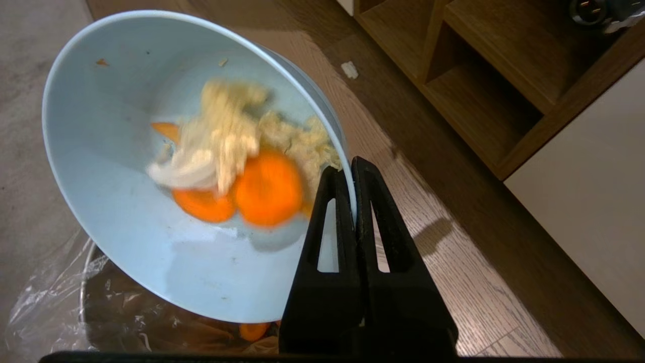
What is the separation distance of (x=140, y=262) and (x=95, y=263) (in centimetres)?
14.8

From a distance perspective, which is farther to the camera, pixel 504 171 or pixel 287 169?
pixel 504 171

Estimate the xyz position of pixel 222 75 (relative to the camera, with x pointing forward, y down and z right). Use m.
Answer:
(0.137, -0.045, -0.043)

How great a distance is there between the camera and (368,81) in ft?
2.29

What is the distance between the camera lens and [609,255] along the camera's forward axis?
14.02 inches

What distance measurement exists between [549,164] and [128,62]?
0.41m

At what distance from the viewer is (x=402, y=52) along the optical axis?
0.54 m

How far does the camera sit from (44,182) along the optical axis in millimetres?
658

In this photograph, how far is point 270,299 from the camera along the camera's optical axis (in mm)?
150

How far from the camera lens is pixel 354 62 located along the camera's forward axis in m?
0.72

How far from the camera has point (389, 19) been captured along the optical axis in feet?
1.84

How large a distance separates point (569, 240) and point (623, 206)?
0.11 m

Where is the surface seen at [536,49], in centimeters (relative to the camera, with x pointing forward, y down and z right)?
(34.1, -14.2, 22.5)

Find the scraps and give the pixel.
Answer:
[237, 166]

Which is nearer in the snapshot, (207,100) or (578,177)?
(207,100)

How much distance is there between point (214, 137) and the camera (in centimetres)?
14.1

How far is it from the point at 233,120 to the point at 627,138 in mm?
322
